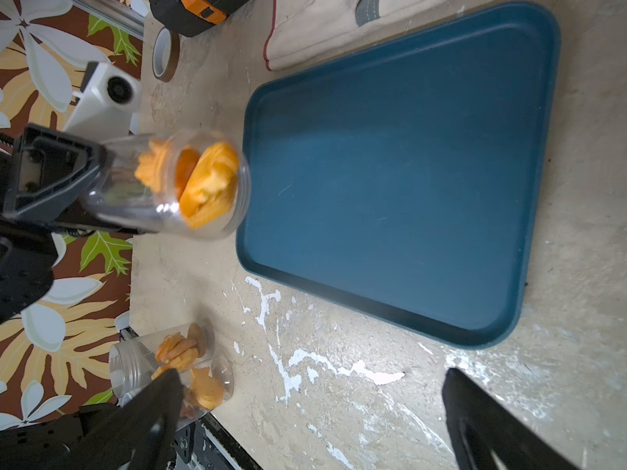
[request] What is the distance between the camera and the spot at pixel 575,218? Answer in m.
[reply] 0.163 meters.
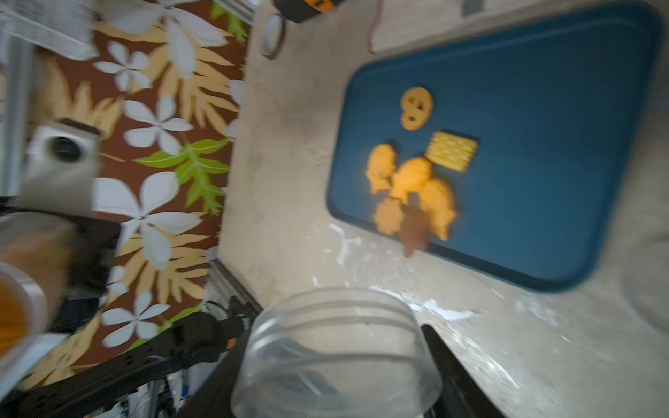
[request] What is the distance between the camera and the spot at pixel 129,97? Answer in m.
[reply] 0.567 meters.
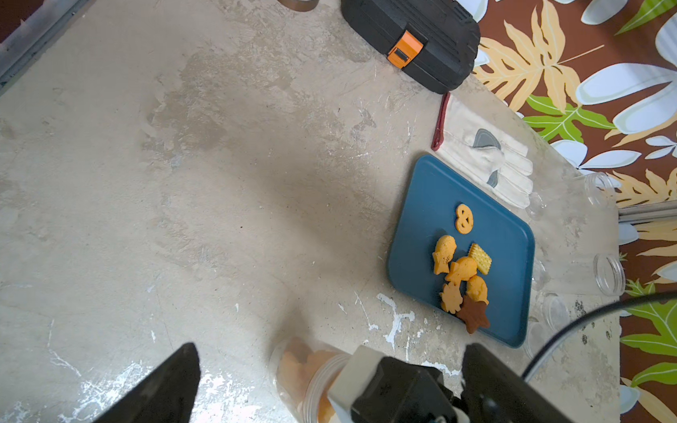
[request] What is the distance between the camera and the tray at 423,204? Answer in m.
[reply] 0.445 meters.
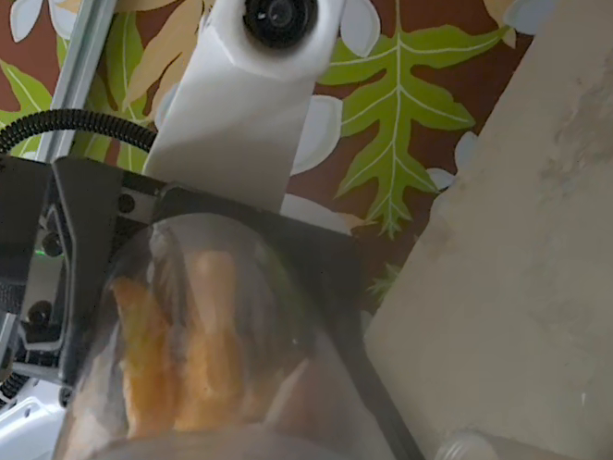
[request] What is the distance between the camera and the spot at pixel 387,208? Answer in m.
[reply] 0.768 meters.
